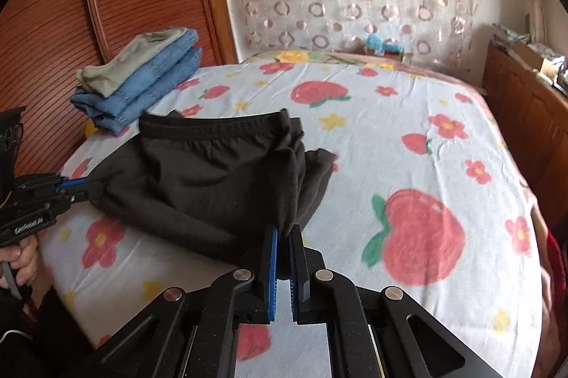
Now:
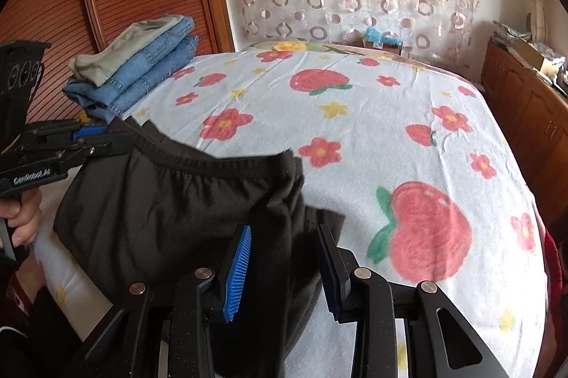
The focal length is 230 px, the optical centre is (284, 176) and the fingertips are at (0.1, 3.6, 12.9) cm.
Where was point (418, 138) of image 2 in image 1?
[414, 147]
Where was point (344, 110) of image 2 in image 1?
[342, 122]
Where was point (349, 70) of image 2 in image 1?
[348, 81]
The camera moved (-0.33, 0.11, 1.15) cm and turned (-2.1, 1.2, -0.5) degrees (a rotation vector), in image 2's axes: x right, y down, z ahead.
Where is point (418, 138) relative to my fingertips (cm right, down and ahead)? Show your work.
In image 1: (414, 147)
Lens distortion: too large to triangulate
Estimated depth ~ 18.5 cm
Right of the camera ~ 12.5 cm
Down from the camera ~ -3.6 cm
From the fingertips = (right, down, depth) - fingertips = (12.5, -3.6, 18.5) - (0.1, 3.6, 12.9) = (12.4, -7.2, 5.6) cm
Would closing now pinch that exact spot? no
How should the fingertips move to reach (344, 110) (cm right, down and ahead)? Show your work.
In image 1: (342, 122)
Lens distortion: small
With the camera's turn undone = (342, 122) rotated by (2.1, -1.2, 0.5) degrees = (338, 114)
Parallax in x = 338 - 344 = -6 px, too small to triangulate
Estimated depth ~ 22.1 cm
Right of the camera ~ 6.1 cm
Down from the camera ~ -6.8 cm
From the fingertips = (right, down, depth) - fingertips = (6.1, -6.8, 22.1) - (0.1, 3.6, 12.9) = (6.0, -10.4, 9.2) cm
Would closing now pinch that exact spot? no
